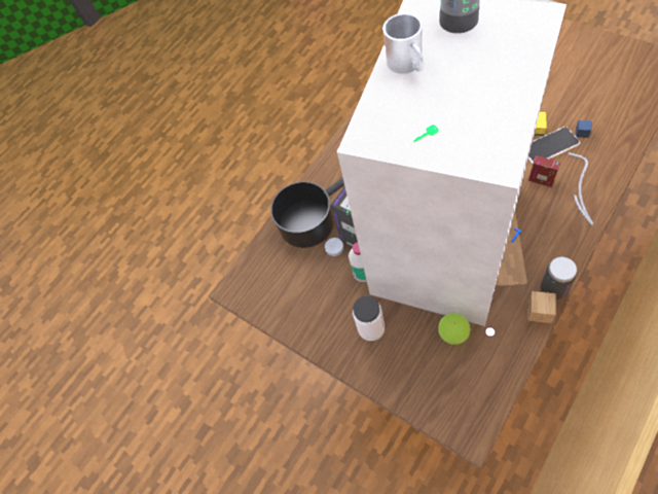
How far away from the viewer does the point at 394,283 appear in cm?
139.0

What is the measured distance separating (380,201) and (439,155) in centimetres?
16.9

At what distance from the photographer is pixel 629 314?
6.159ft

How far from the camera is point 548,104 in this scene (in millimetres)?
1724

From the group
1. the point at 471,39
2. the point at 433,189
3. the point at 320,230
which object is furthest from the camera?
the point at 320,230

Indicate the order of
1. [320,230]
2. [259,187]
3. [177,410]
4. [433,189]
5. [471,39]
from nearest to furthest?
1. [433,189]
2. [471,39]
3. [320,230]
4. [177,410]
5. [259,187]

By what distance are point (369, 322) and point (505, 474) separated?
1157mm

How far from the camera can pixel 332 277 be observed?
1556mm

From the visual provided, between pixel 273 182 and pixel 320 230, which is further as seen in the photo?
pixel 273 182

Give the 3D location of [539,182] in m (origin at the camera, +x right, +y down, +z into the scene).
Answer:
(0.599, -0.183, 1.588)

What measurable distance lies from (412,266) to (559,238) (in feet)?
1.634

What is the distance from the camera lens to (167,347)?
2.566 m

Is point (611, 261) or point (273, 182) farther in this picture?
point (273, 182)

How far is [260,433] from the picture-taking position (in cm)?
231.0

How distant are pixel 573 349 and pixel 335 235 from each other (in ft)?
4.134

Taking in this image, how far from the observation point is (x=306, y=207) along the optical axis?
1677 millimetres

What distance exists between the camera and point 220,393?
242.0 centimetres

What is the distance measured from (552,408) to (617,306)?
0.528 m

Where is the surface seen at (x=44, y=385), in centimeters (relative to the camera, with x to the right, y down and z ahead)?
(-131.1, 63.8, 257.1)

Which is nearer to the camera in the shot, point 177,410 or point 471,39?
point 471,39

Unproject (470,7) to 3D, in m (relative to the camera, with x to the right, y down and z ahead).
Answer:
(0.259, -0.438, 1.022)

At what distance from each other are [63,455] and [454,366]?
1.873 meters

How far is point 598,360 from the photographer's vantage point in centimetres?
206.3
